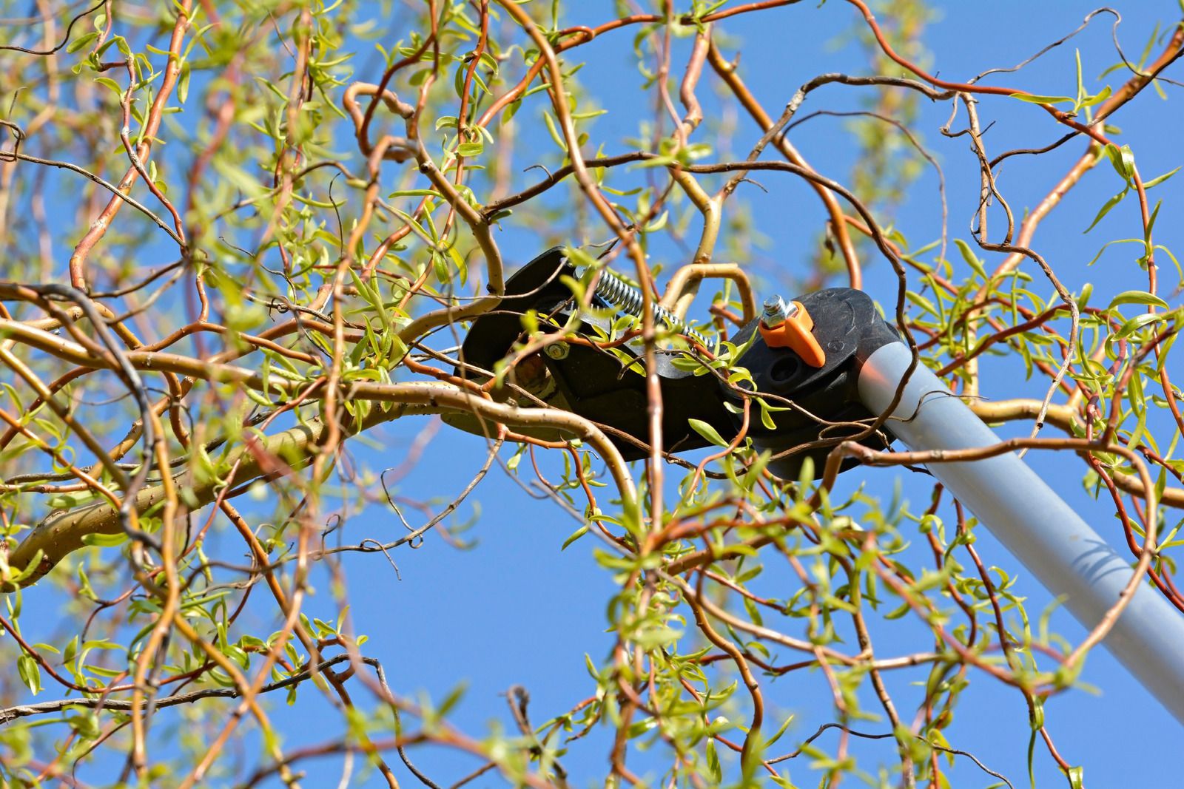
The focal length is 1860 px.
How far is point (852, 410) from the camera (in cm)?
109.0
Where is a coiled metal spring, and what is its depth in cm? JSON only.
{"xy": [635, 302], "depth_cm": 109.4}
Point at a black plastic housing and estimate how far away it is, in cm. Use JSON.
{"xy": [687, 390], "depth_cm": 111.8}
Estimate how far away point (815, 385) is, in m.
1.08
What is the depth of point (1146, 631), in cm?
92.1
